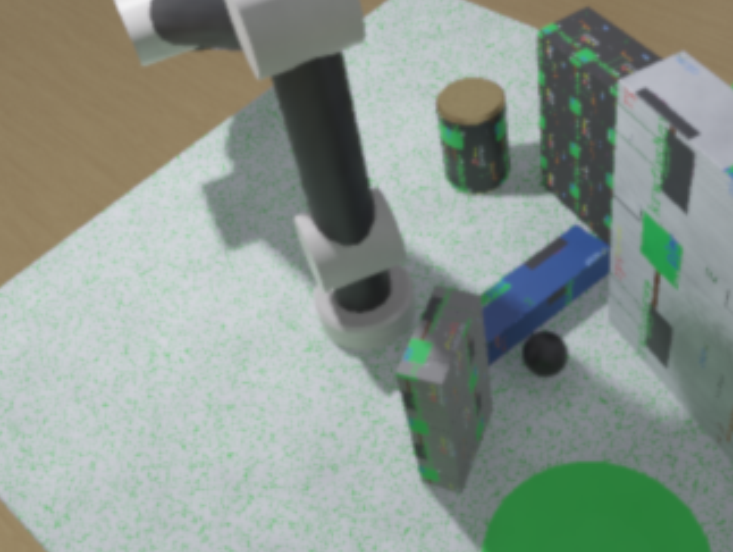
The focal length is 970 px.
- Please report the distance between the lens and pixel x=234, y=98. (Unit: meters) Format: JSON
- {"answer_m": 2.378}
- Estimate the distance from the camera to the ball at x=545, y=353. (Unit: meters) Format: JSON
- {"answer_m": 0.863}
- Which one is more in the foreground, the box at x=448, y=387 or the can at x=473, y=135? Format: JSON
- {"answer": "box"}
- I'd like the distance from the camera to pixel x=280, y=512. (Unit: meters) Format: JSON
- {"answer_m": 0.849}
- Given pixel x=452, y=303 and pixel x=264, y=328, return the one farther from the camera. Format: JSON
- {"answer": "pixel x=264, y=328"}
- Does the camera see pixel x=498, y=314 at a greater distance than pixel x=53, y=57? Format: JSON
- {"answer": false}
